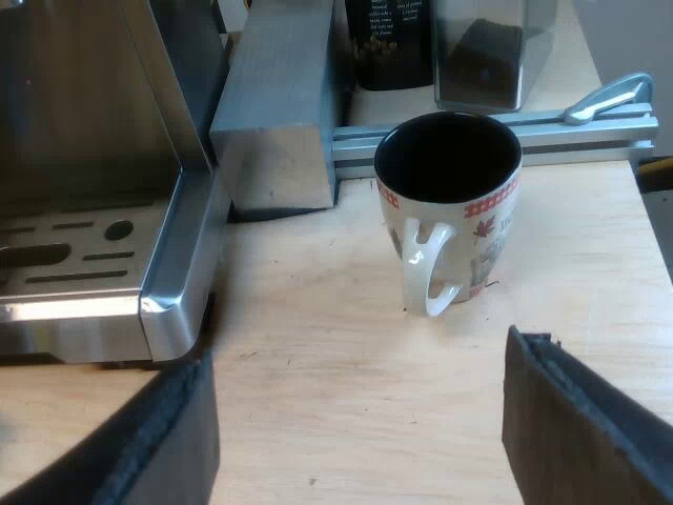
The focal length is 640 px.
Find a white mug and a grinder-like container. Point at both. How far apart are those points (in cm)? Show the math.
White mug: at (450, 204), depth ≈ 33.5 cm
Grinder-like container: at (481, 52), depth ≈ 51.5 cm
Gap across the image ≈ 14.8 cm
Depth gap = 51.5 - 33.5 = 18.0 cm
Distance = √(gap across the image² + depth gap²) = √(14.8² + 18.0²) = 23.3 cm
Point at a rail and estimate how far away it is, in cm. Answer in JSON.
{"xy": [578, 134], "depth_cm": 47.5}
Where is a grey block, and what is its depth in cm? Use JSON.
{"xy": [276, 105], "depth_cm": 46.1}
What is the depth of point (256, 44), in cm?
52.9
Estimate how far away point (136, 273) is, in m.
0.393
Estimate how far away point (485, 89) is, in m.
0.536
